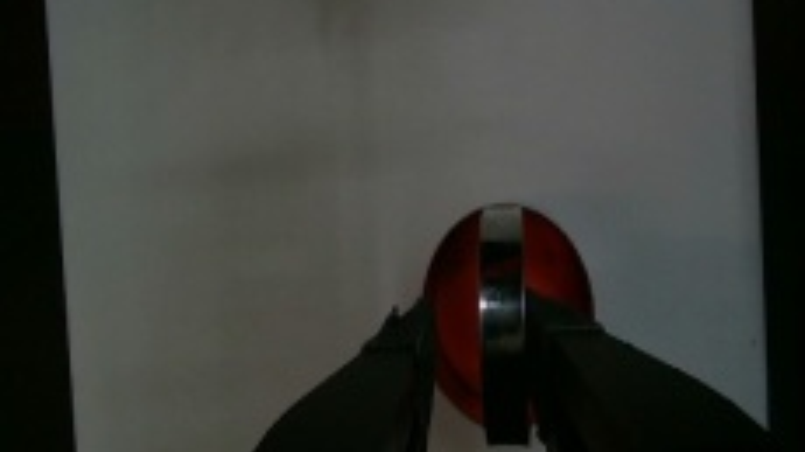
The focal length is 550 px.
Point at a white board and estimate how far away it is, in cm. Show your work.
Pixel: (204, 127)
Edge pixels: (60, 181), (753, 153)
Size in pixels = √((753 - 60)² + (181 - 153)²) = 694 px
Actual size ≈ 27.7 cm
Distance = focal length × actual size / size in pixels = 550 × 27.7 / 694 = 22.0 cm
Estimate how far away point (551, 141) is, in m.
0.213
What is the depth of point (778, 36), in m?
0.210
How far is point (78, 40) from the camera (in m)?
0.220
